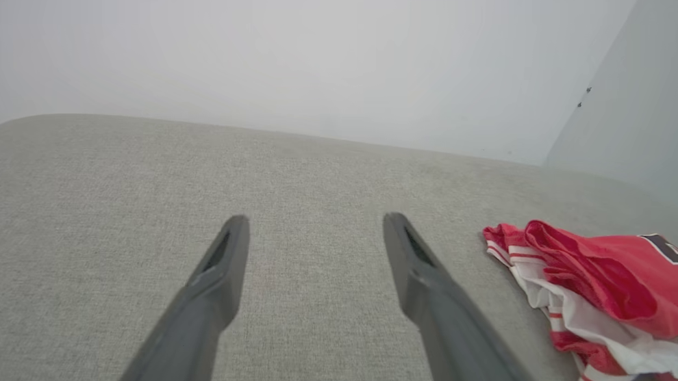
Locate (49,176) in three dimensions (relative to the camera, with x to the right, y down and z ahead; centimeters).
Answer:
(-28.1, -1.3, 30.8)

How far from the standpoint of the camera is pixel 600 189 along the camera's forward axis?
1.808 ft

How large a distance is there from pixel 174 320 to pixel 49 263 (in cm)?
23.6

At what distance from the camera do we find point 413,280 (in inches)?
3.21

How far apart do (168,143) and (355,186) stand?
23.0 centimetres

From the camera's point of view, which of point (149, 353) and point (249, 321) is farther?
point (249, 321)

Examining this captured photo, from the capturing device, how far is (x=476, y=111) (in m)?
0.741

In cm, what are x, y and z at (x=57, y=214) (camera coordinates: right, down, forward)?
(-23.7, 2.1, 26.9)

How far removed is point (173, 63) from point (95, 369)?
20.87 inches

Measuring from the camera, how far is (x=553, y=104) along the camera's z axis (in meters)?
0.768

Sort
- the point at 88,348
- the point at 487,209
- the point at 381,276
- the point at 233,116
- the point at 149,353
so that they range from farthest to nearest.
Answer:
the point at 233,116 → the point at 487,209 → the point at 381,276 → the point at 88,348 → the point at 149,353

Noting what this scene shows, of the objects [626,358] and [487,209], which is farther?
[487,209]

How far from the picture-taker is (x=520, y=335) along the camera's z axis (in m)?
0.266

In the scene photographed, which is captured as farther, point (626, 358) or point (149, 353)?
point (626, 358)

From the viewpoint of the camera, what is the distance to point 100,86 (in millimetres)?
567

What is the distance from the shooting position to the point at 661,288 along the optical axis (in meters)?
0.276

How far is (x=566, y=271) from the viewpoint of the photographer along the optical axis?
0.885ft

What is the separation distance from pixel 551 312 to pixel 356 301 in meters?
0.150

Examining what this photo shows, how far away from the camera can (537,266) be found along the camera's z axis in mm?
295

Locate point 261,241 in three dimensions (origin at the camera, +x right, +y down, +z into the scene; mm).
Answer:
(-65, 42, 284)

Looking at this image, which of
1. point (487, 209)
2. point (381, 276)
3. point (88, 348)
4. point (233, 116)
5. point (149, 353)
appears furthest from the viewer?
point (233, 116)

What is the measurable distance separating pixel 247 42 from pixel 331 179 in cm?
34.8

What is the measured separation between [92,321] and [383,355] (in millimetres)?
185
